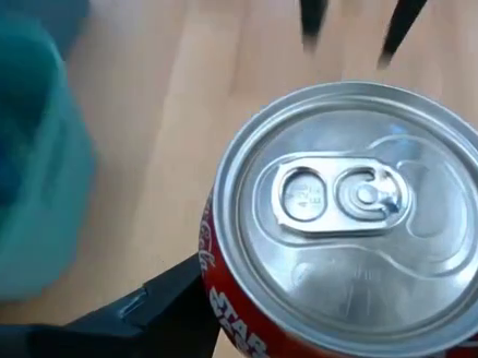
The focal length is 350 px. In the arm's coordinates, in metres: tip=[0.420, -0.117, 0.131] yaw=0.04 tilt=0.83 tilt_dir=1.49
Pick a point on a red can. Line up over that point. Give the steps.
Red can: at (362, 239)
Going straight down, the gripper lands at: (321, 261)
Gap right in the image ~ -0.001 m
Gap up in the image ~ -0.010 m (as if seen from straight overhead; perspective puts the point's pixel above the landing spot)
Image right, in the arm's axes = (cos(yaw), sin(yaw)) = (cos(0.04), sin(0.04)) = (0.999, 0.040)
Image up, in the arm's axes = (-sin(yaw), cos(yaw)) = (-0.040, 0.999)
Move = gap right * image right + gap up * image up = -0.001 * (0.999, 0.040) + (-0.010) * (-0.040, 0.999) = (-0.001, -0.010) m
Goal = tip + move = (0.420, -0.117) + (-0.001, -0.010) = (0.419, -0.127) m
Distance to move = sqrt((-0.001)**2 + (-0.010)**2) = 0.010 m
Lined up to begin with (within 0.02 m)? 0.010 < 0.02, so yes
